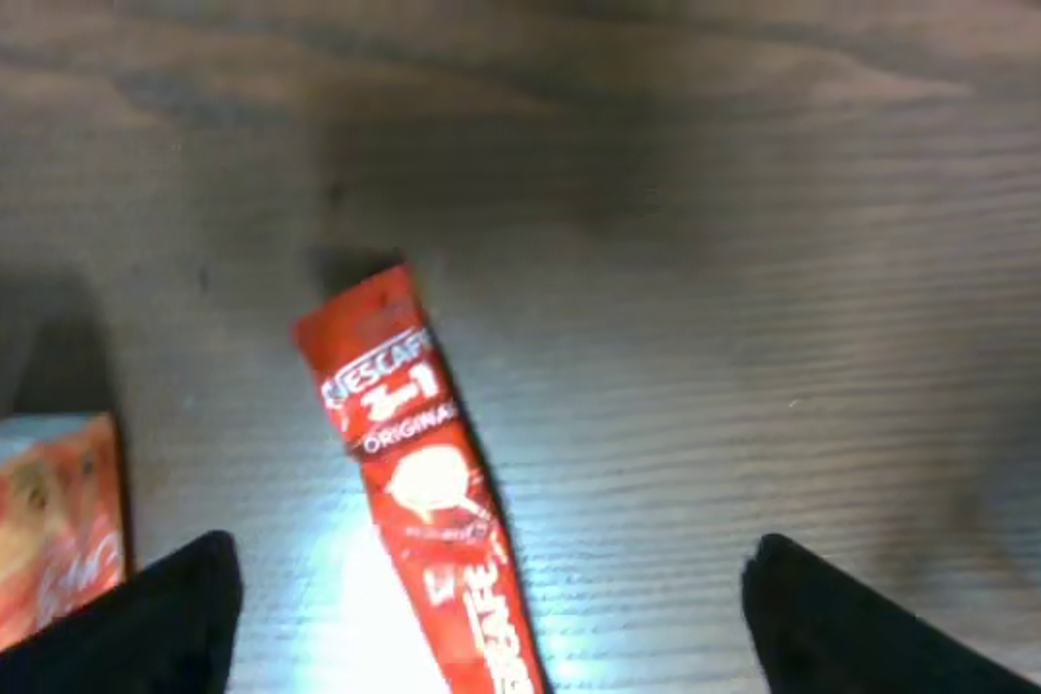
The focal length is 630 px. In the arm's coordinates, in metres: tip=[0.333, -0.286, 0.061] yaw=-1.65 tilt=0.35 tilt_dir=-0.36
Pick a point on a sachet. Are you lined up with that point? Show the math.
Sachet: pixel (419, 465)
Going straight down, the gripper lands at: (460, 453)
Error right in the picture ≈ -0.010 m
Error up in the picture ≈ -0.003 m
Picture right, in the arm's axes = (cos(yaw), sin(yaw)) = (cos(-1.65), sin(-1.65)) = (-0.079, -0.997)
Picture up, in the arm's axes = (-sin(yaw), cos(yaw)) = (0.997, -0.079)
Move = error right * picture right + error up * picture up = -0.010 * (-0.079, -0.997) + (-0.003) * (0.997, -0.079) = (-0.002, 0.010) m
Goal = tip + move = (0.333, -0.286) + (-0.002, 0.010) = (0.331, -0.276) m
Distance to move = sqrt((-0.002)^2 + 0.010^2) = 0.010 m
Lined up (within 0.02 m)? 0.010 < 0.02, so yes
